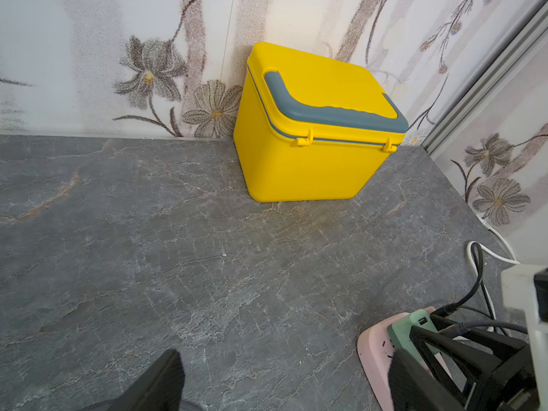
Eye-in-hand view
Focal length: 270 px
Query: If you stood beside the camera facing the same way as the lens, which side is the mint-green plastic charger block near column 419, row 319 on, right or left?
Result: right
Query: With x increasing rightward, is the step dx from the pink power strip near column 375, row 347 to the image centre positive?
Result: no
